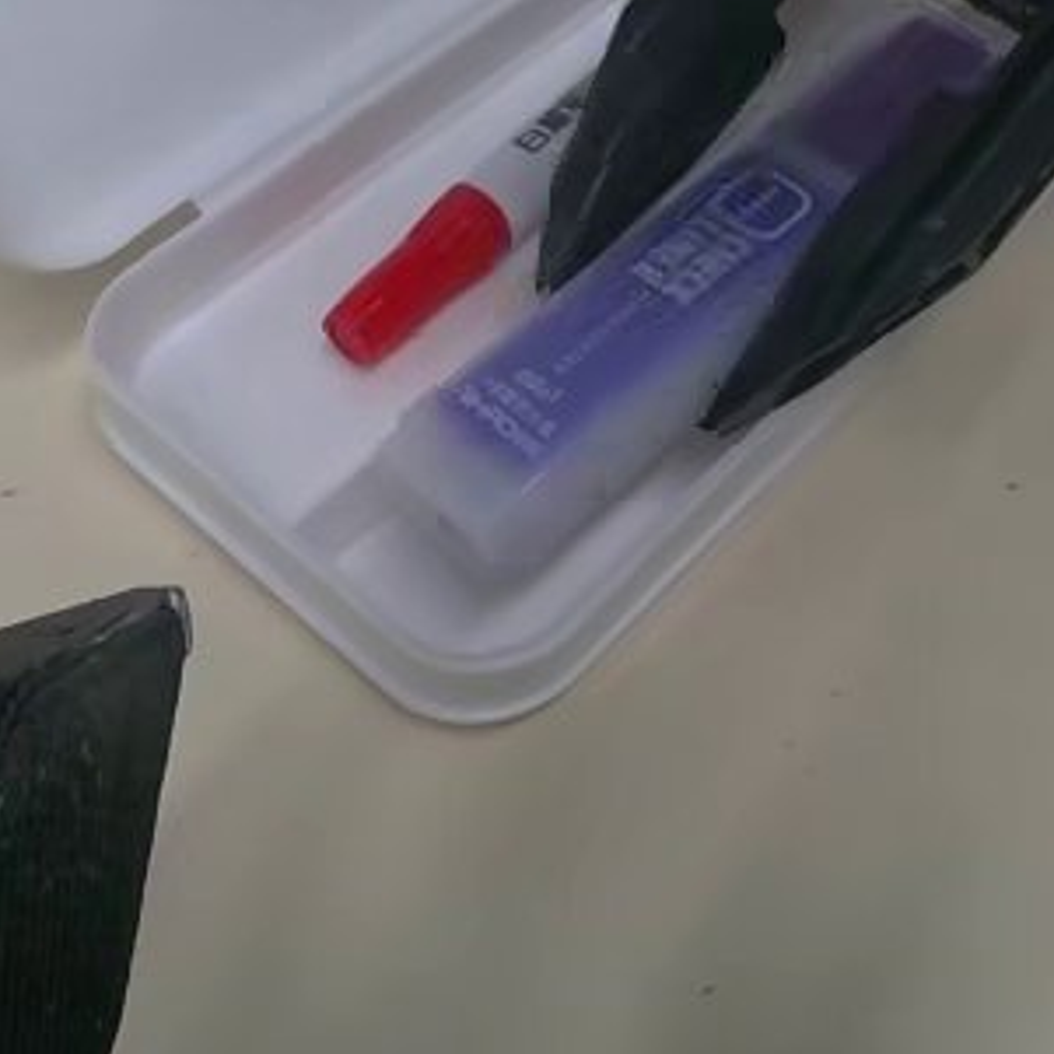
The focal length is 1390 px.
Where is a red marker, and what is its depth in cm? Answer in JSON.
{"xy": [421, 274], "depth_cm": 21.2}
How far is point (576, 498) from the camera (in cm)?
18.9
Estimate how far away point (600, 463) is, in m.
0.187
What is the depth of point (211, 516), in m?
0.200
